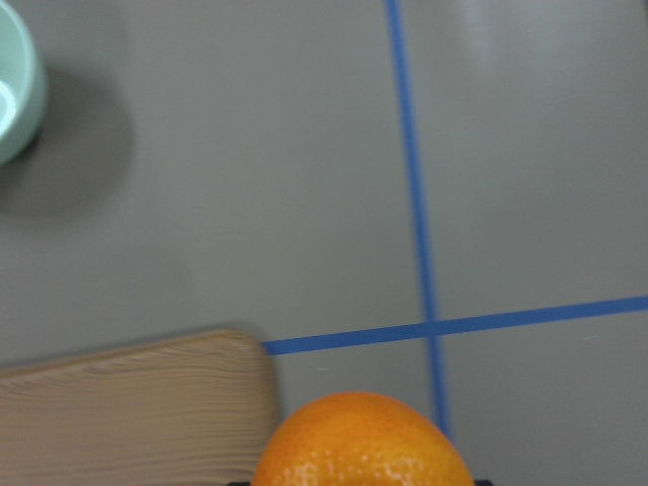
Is the camera closer to the surface at column 297, row 368 than to the surface at column 386, row 417? Yes or no?
Answer:
no
How far do you reckon the surface at column 579, row 289 is from the surface at column 386, row 417?
Answer:
Somewhere around 250 mm.
How far apart, point to point, are the surface at column 249, row 274 and the surface at column 292, row 378?
Answer:
My estimate is 79 mm.
From the camera, how far is the surface at column 565, row 127?
Answer:
The camera is 364 mm from the surface at column 565, row 127.
i need the depth for the surface at column 292, row 378
Answer:
Roughly 330 mm.
what's the real distance the surface at column 297, row 368 to the surface at column 468, row 127
Answer:
About 222 mm, straight-line.
how far away is the surface at column 468, row 127 from the camera in this shot
Answer:
I'd estimate 363 mm.
